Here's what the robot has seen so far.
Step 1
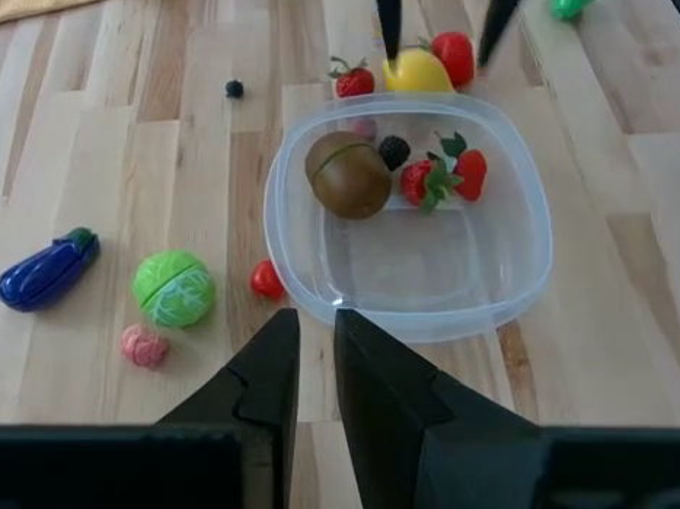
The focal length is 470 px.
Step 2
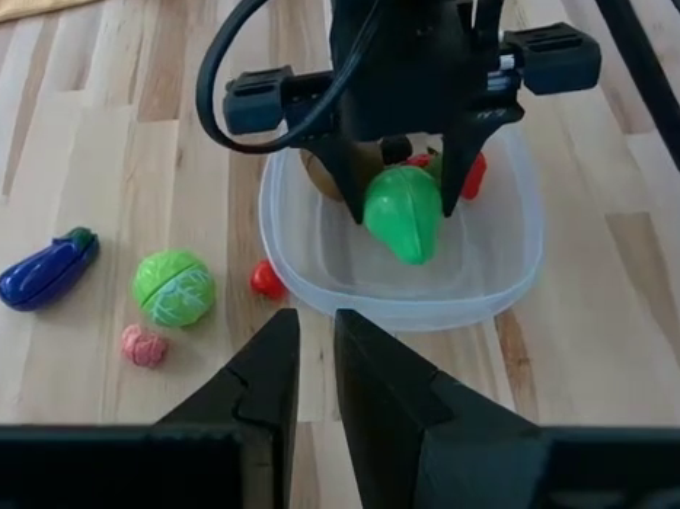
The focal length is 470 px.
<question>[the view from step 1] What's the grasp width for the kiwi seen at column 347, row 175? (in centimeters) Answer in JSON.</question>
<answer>{"value_cm": 5.3}</answer>
